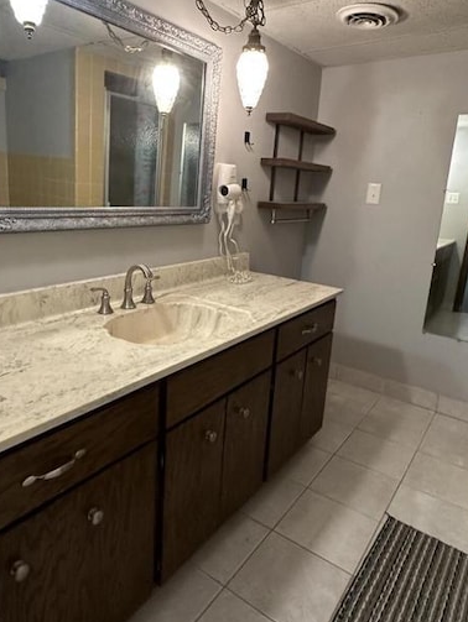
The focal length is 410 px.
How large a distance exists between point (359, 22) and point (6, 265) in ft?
6.04

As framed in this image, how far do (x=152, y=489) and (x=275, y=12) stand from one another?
2011 mm

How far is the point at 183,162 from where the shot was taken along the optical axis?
1.71 meters

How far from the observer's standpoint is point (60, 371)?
3.27 ft

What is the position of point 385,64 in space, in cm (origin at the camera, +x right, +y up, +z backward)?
(89, 148, -240)

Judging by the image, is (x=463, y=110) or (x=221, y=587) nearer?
(x=221, y=587)

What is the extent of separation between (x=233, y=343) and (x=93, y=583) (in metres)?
0.70

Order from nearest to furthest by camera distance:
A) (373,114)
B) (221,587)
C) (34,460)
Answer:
(34,460), (221,587), (373,114)

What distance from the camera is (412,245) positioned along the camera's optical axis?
2544mm

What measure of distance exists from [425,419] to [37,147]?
2.47 metres

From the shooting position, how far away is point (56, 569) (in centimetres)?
92

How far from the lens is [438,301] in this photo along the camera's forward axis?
8.47 feet

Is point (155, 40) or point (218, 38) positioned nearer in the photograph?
point (155, 40)

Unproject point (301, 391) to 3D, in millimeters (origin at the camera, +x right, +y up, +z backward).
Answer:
(286, -340, -1884)

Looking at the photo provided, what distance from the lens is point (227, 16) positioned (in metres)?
1.76

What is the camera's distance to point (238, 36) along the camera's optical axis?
72.4 inches

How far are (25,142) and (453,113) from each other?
2.24m

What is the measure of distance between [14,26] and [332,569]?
6.60ft

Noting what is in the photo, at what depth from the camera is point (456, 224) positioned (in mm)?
2401

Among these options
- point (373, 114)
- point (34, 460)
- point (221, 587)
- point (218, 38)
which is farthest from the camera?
point (373, 114)

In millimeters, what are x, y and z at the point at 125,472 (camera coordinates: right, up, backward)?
(-274, -394, -1042)

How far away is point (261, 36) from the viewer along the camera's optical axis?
2.06 m

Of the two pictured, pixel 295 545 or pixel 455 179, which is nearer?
pixel 295 545
